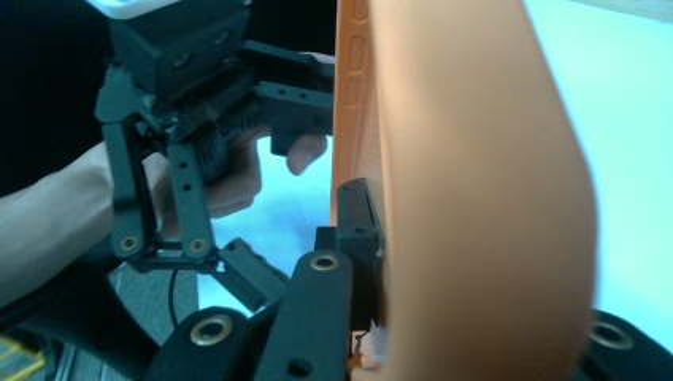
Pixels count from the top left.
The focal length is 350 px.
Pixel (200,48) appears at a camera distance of one hundred twenty-five millimetres.
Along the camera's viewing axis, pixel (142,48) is one hundred ten millimetres out.
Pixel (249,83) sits one hundred forty-nine millimetres from the camera.
